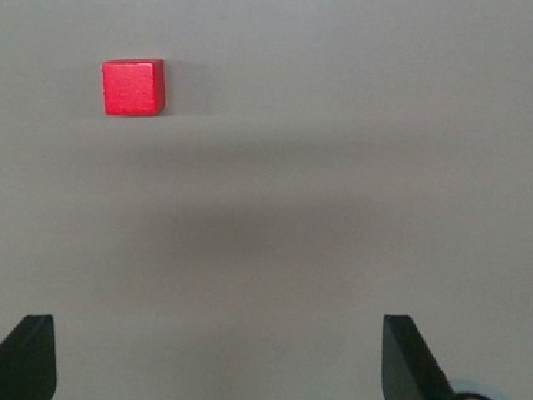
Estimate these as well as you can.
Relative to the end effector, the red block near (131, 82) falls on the left.
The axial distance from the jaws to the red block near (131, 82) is 36 centimeters.
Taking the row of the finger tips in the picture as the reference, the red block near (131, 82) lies above it.
